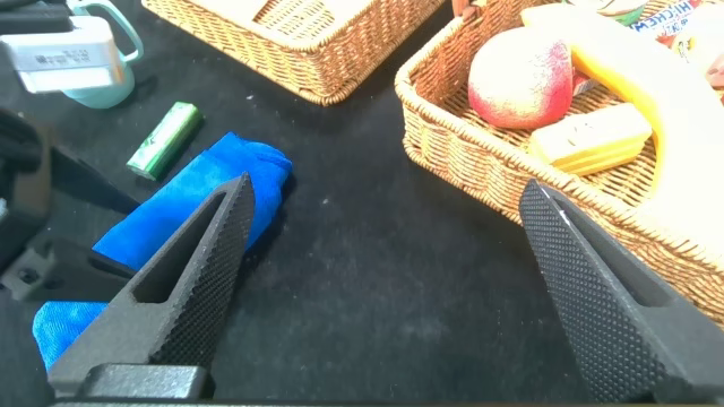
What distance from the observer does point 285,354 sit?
0.242m

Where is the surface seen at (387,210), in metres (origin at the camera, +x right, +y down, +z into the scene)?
(0.021, 0.003, 0.282)

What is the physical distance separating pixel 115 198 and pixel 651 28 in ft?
1.427

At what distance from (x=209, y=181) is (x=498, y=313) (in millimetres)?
225

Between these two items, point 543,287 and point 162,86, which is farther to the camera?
point 162,86

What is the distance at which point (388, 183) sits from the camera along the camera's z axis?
0.963ft

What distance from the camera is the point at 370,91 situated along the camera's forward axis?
13.75 inches

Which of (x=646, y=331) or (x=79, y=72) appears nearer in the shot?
(x=646, y=331)

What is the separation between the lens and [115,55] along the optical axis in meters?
0.168

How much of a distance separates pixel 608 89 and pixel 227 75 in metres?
0.366

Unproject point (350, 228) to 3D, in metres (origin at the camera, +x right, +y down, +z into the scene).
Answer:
(-0.007, 0.016, 0.280)

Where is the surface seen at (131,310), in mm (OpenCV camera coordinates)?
(-47, 21, 75)

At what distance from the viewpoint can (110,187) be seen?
0.893 feet

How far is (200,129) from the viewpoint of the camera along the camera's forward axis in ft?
1.212

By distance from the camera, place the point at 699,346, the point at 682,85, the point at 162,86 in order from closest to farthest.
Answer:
the point at 699,346 < the point at 682,85 < the point at 162,86

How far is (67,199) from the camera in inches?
13.87

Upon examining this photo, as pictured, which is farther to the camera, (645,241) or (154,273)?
(645,241)

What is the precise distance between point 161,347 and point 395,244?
0.209 m

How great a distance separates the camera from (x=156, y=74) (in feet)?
1.419

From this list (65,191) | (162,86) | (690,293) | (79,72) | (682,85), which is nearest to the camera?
(79,72)

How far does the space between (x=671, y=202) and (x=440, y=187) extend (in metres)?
0.139

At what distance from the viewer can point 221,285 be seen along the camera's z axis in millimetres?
96

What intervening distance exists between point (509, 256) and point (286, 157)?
0.186 m
